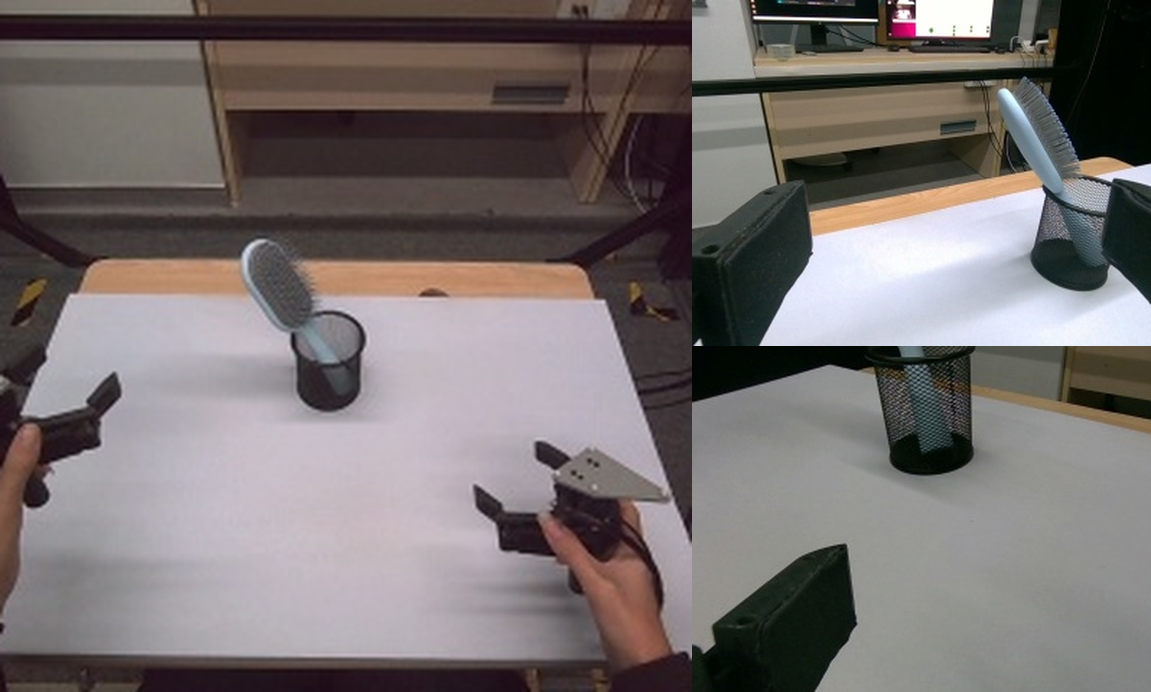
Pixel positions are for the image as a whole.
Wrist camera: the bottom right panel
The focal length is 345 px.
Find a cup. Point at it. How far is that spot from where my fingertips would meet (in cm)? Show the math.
Where the fingertips would meet: pixel (1003, 562), depth ≈ 11.2 cm
Cup: pixel (930, 410), depth ≈ 28.3 cm
Ahead = object depth - fingertip depth = 28.3 - 11.2 = 17.1 cm
Right of the fingertips ≈ -4.6 cm
Down from the fingertips ≈ -11.2 cm
Distance = √(ahead² + right² + down²) = √(17.1² + (-4.6)² + (-11.2)²) = 21.0 cm
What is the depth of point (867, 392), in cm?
50.3
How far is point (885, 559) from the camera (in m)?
0.232
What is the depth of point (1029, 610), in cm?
19.7
